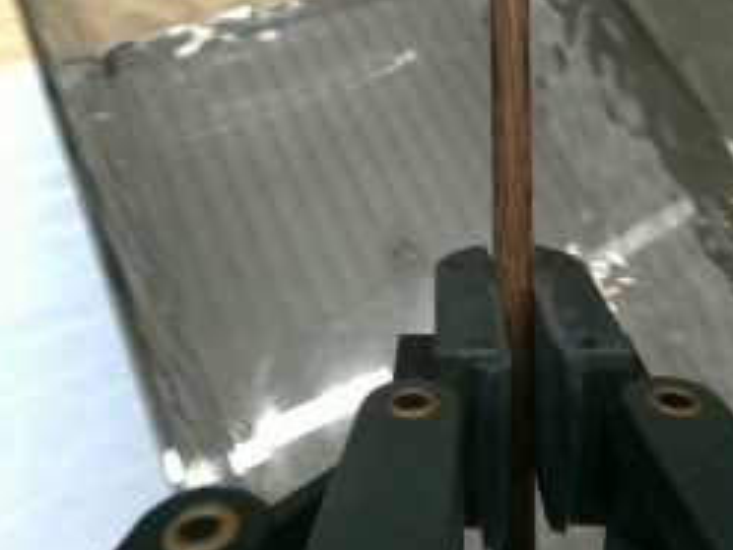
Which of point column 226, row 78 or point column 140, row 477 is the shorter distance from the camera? point column 140, row 477
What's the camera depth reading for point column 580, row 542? 0.188 meters
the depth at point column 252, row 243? 0.228 meters
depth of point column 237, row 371 0.211 meters
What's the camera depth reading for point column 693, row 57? 0.201 meters
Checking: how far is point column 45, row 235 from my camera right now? 0.232 meters
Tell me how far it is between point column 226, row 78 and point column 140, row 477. 0.147 meters
